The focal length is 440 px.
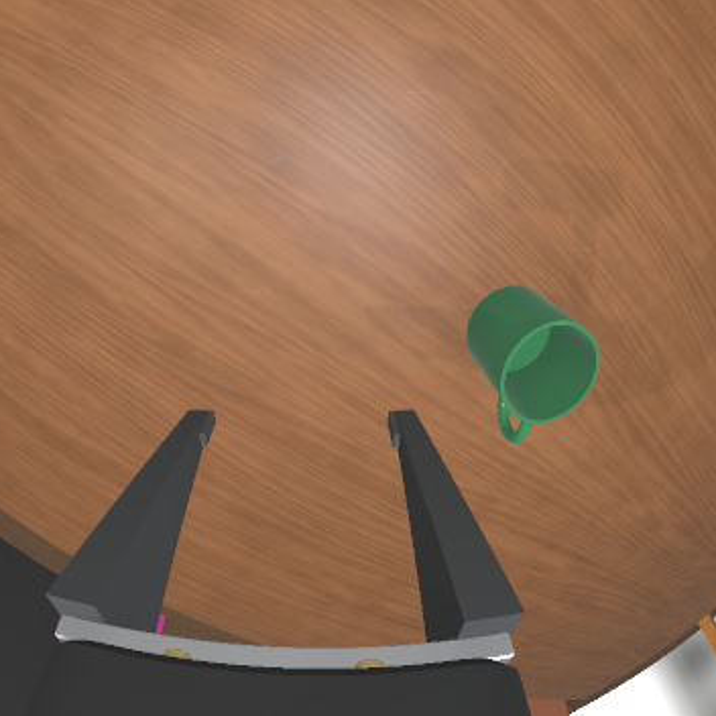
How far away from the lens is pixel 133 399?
0.357 m

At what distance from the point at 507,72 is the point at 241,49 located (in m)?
0.194

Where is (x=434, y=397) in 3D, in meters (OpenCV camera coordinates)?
(0.066, 0.034, 0.375)

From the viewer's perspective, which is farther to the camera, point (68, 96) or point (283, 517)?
point (283, 517)

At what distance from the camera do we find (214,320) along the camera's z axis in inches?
13.04

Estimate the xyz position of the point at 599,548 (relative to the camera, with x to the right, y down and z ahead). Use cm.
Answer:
(33.2, 26.1, 50.4)

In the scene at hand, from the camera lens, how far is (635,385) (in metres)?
0.391

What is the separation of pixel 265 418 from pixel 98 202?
0.745 feet

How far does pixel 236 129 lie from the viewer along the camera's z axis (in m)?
0.271

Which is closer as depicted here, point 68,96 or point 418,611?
point 68,96

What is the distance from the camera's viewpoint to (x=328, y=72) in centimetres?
25.9

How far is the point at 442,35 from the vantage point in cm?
25.1

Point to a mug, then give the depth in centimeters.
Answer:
[540, 365], 35.3 centimeters

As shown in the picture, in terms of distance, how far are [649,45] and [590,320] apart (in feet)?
0.839

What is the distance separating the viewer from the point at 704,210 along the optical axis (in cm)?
31.7

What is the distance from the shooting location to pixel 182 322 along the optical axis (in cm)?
33.0

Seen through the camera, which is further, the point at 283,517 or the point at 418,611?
the point at 418,611

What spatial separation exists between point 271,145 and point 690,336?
17.39 inches
